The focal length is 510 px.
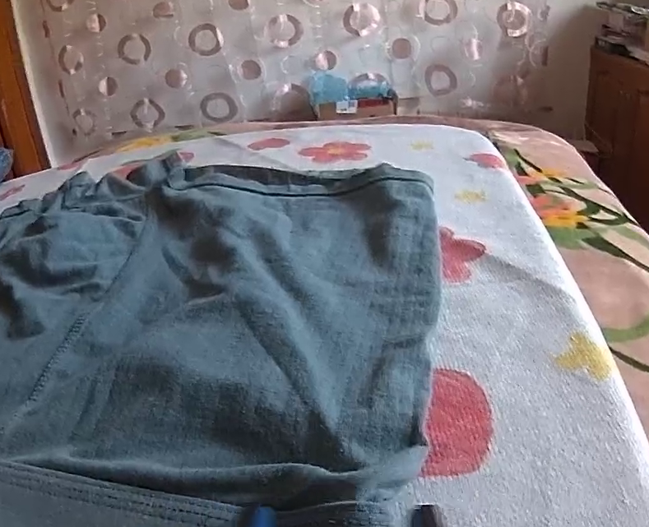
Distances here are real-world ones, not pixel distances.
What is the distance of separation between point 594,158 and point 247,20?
1.494 m

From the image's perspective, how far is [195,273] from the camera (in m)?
0.246

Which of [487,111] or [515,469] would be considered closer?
[515,469]

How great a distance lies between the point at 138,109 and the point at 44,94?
0.518 meters

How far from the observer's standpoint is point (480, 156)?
376mm

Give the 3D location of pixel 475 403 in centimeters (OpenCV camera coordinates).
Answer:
(5.2, 4.7, 16.8)

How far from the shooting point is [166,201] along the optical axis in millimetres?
321

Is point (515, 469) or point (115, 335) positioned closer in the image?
point (515, 469)

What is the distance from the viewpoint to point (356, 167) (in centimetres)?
36.2

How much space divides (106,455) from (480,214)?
0.770ft

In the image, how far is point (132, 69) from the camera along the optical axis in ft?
6.726

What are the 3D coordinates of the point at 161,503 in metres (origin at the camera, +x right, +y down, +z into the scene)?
(-0.049, 0.067, 0.132)

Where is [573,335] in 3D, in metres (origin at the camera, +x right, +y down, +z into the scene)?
(0.105, 0.026, 0.197)

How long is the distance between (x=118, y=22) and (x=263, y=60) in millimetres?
672

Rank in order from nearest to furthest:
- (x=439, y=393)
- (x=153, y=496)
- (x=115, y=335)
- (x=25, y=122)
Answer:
(x=153, y=496) → (x=439, y=393) → (x=115, y=335) → (x=25, y=122)

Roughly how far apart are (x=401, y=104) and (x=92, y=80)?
135.4 cm

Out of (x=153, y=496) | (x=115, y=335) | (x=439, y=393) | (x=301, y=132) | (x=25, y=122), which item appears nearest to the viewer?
(x=153, y=496)

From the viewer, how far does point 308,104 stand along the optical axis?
2.106m

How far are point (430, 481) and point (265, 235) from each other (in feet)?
0.526

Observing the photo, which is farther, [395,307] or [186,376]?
[395,307]

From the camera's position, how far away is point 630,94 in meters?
1.612

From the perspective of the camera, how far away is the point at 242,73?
205.3cm

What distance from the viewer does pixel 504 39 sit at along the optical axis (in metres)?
1.891
